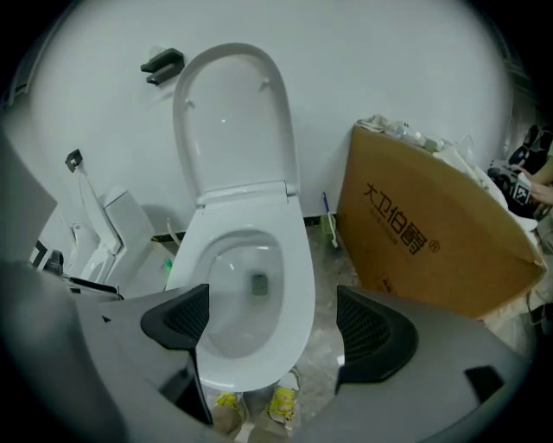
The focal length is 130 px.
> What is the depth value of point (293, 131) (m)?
0.320
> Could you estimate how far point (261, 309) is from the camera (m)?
0.413
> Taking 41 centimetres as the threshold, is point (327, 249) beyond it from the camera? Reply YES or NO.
YES
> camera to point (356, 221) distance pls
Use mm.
597
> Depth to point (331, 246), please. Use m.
0.771
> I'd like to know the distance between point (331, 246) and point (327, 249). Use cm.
4.1
